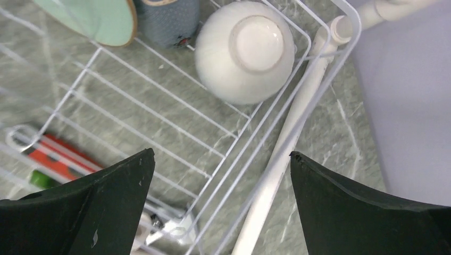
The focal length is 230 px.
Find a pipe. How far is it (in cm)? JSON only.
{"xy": [393, 13], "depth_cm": 20.6}
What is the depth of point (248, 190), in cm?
32.8
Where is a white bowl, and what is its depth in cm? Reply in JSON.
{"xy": [244, 43], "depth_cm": 21.9}
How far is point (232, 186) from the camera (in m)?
0.321
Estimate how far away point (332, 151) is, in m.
0.348
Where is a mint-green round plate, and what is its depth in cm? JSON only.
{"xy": [102, 19], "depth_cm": 21.1}
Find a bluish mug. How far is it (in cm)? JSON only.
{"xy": [168, 16], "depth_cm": 19.1}
